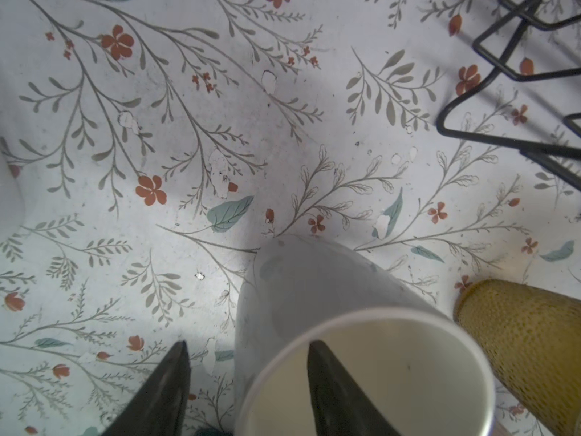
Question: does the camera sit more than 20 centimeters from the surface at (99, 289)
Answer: No

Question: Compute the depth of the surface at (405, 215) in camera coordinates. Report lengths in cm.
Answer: Close to 17.5 centimeters.

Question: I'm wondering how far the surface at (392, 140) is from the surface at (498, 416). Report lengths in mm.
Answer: My estimate is 244 millimeters.

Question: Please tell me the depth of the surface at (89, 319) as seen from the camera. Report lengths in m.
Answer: About 0.147 meters from the camera.

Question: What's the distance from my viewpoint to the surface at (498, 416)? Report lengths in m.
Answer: I'd estimate 0.238 meters.

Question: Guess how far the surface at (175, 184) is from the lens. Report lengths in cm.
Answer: 14.0 centimeters or so.

